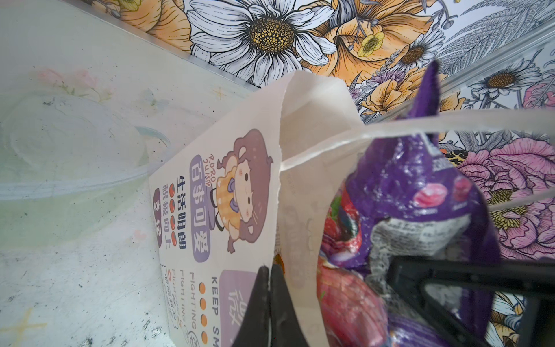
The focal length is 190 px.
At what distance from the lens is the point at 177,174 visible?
21.9cm

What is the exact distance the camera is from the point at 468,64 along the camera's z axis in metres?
0.581

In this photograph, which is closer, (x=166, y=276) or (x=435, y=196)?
(x=435, y=196)

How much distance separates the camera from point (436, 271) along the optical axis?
89mm

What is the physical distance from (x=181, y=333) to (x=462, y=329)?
25.0cm

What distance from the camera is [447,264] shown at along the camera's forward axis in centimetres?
8.8

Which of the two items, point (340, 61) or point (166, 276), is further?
point (340, 61)

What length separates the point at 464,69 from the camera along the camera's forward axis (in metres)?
0.590

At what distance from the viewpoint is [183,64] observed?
0.425m

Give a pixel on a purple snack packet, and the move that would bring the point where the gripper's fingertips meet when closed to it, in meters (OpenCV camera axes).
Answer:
(421, 186), offset (0.064, -0.043, -0.012)

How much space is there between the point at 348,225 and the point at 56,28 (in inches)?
18.94

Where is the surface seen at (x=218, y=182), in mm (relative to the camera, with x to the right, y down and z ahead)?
(-41, 11, 154)

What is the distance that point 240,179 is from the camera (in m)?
0.133

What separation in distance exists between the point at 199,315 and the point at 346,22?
0.554 metres

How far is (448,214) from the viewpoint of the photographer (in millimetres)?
87

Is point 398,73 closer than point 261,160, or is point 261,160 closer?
point 261,160

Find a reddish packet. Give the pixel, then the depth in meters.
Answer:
[345,300], 0.096 meters

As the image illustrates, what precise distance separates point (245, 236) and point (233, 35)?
45.2 centimetres

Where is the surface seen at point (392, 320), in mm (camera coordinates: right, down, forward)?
(58, 67, 91)

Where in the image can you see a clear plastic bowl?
(75, 168)
